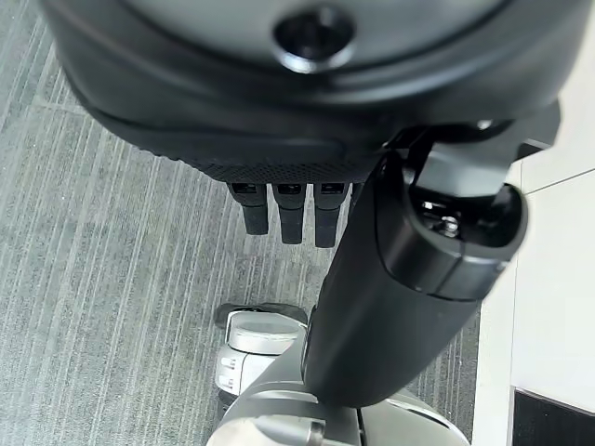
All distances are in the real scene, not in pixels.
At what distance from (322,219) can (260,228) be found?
0.04 metres

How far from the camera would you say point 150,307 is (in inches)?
21.19

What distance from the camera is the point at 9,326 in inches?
19.68

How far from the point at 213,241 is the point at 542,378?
0.66m

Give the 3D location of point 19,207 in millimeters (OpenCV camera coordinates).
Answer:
(-546, -52, 520)

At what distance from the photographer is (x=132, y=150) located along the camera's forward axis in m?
0.56

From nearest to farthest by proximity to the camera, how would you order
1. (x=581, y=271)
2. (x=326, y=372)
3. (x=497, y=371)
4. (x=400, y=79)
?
(x=400, y=79)
(x=326, y=372)
(x=581, y=271)
(x=497, y=371)

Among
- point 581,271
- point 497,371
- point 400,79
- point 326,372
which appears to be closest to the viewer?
point 400,79

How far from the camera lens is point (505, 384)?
1.852 feet

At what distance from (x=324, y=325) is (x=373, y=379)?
2.0cm

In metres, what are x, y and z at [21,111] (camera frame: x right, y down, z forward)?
(-0.565, -0.243, 0.537)

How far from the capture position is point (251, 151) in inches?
2.41

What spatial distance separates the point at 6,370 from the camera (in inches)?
19.39

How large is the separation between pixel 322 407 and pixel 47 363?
0.66 metres

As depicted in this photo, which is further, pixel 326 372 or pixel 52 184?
pixel 52 184

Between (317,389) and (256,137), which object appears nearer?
(256,137)

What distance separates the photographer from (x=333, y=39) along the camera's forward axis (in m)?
0.04

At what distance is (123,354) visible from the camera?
1.724ft

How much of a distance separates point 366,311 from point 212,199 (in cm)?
56.1

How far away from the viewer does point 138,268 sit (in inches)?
21.31

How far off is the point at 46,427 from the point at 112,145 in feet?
1.76

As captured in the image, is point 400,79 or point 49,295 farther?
point 49,295

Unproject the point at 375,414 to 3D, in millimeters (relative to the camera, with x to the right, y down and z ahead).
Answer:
(23, 64, 100)
